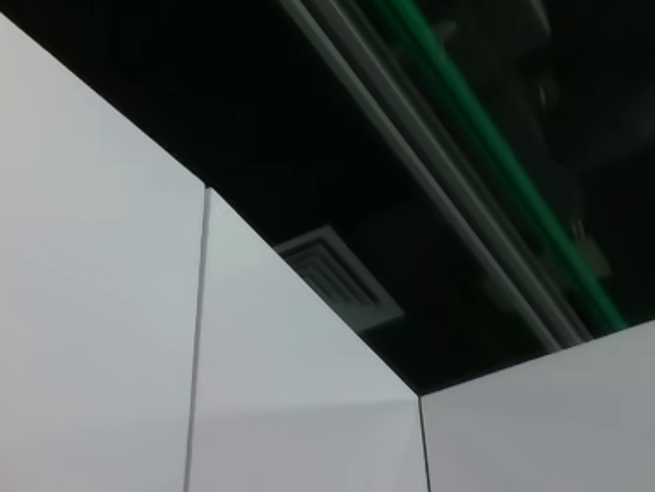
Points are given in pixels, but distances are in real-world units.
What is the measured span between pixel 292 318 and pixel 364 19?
1790mm

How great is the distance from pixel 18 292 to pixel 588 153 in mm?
3146

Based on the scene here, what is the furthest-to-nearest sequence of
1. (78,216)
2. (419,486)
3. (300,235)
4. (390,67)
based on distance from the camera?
(300,235) > (390,67) > (419,486) > (78,216)

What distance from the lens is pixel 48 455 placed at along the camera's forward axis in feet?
2.07

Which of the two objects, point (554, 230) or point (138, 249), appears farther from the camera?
point (554, 230)

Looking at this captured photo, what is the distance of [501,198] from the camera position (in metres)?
3.21

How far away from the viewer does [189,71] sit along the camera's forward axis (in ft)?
9.78

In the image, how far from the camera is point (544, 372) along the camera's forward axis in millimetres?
1172

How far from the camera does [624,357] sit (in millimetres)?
1136

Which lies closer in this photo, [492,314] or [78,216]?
[78,216]

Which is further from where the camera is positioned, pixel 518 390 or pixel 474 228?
pixel 474 228

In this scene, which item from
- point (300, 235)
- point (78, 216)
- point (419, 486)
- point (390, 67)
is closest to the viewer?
point (78, 216)

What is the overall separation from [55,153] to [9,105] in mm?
48

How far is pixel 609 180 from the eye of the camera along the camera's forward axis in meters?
3.71

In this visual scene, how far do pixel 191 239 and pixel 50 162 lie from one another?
0.17m

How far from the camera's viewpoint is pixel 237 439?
0.83 metres

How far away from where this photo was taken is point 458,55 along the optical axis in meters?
3.00

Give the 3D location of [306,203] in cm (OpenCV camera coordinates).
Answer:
(-7.1, -14.2, 345.4)

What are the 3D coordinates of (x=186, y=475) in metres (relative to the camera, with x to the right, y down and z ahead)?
(-0.099, 0.161, 0.745)

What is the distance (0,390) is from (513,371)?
69.8 centimetres

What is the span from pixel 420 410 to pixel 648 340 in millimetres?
265

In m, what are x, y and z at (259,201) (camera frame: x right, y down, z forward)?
(-0.224, -0.147, 3.440)

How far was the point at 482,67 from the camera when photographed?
3070 mm
